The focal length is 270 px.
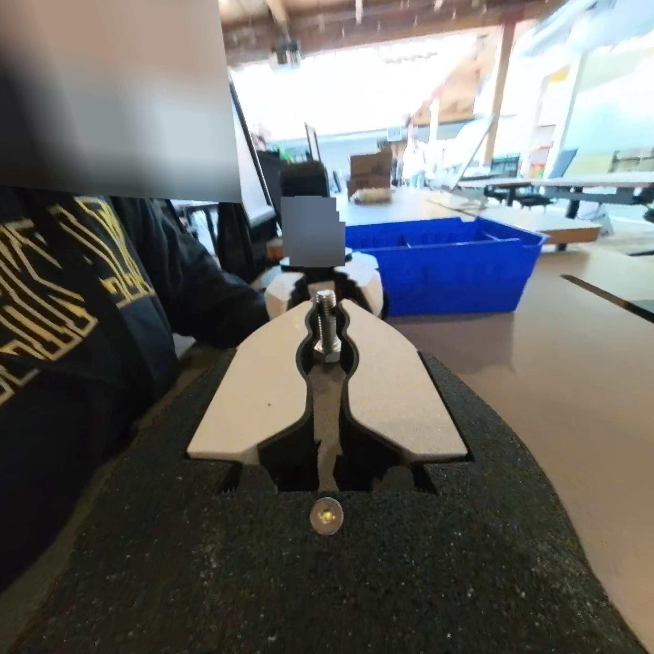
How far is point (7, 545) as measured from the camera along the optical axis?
147 millimetres

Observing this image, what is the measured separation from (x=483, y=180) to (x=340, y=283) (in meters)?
4.815

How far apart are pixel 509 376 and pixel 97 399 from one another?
0.344 metres

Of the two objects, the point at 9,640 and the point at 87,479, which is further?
the point at 87,479

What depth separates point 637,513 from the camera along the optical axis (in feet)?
0.507

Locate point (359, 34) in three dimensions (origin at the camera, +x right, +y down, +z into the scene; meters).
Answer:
(0.510, -4.638, 4.347)

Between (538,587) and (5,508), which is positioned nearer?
(538,587)

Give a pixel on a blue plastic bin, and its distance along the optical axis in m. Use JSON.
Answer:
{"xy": [453, 279], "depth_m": 0.363}

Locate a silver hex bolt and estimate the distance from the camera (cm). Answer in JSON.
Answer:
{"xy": [326, 327], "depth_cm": 13.9}

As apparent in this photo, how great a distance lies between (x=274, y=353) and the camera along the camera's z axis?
92 millimetres

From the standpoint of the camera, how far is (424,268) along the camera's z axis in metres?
0.356

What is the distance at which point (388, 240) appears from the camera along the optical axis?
1.747 feet

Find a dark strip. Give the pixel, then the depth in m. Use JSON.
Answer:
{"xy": [608, 297], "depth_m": 0.387}

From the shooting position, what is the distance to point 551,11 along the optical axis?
407.5 centimetres

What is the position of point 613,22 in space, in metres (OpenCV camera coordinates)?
(3.919, -4.161, 3.756)

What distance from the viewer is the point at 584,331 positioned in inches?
12.52

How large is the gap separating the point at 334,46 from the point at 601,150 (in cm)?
450.1

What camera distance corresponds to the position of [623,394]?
231mm

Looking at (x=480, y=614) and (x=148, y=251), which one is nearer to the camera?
(x=480, y=614)

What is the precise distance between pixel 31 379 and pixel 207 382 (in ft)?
0.535
